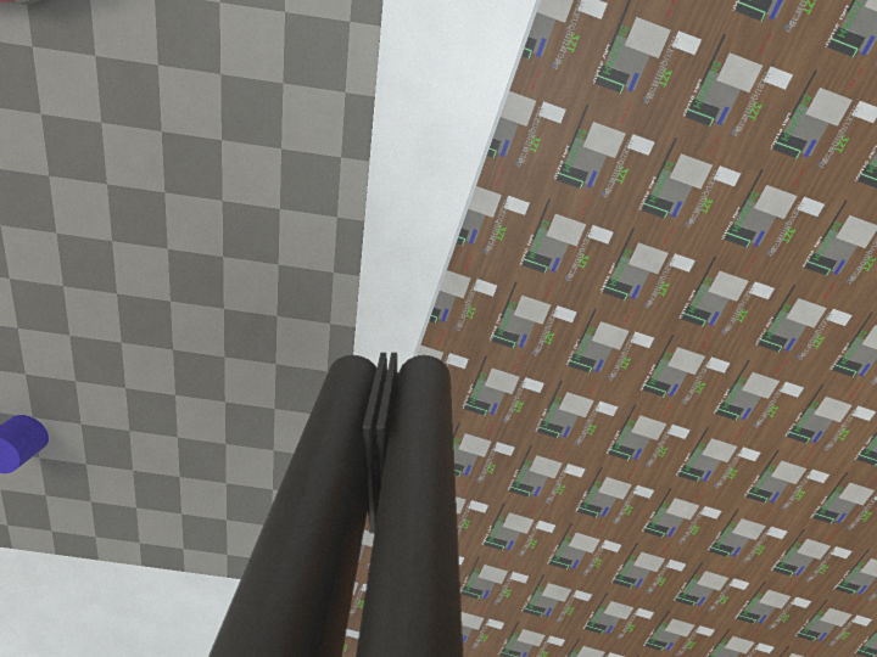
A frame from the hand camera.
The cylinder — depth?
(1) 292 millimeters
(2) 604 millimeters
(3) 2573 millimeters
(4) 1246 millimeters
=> 1
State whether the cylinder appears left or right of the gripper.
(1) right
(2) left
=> 2
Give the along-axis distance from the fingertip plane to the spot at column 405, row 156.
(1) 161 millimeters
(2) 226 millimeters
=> 1
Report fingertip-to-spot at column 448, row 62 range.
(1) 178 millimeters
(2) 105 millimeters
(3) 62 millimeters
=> 1
